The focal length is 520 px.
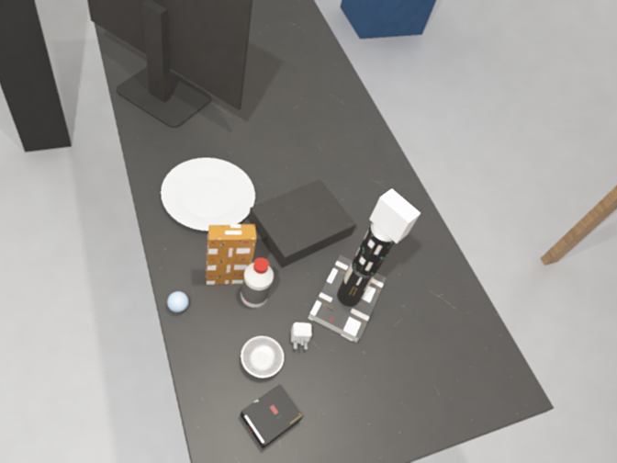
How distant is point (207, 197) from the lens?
1265mm

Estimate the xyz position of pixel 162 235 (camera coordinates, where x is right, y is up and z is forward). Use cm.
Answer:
(-33.7, -1.0, 118.3)

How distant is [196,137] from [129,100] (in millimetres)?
214

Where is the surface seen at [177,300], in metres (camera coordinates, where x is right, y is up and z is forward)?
(-0.268, -0.142, 1.054)

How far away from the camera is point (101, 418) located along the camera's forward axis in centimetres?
167.9

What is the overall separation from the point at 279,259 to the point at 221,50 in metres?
0.503

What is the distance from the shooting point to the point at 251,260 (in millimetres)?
1076

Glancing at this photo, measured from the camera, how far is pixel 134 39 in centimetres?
134.6

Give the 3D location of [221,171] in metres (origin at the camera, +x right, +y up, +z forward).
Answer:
(-0.221, 0.152, 1.311)

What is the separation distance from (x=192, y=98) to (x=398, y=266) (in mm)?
729

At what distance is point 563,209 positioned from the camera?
8.673 feet

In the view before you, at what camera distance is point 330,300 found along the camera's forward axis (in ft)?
3.744

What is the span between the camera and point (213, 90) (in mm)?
1309

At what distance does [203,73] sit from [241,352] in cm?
69.5

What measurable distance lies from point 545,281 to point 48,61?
7.392 feet

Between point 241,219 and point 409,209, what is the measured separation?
475 mm

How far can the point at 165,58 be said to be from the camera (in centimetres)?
130.5

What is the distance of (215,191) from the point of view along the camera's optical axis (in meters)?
1.279
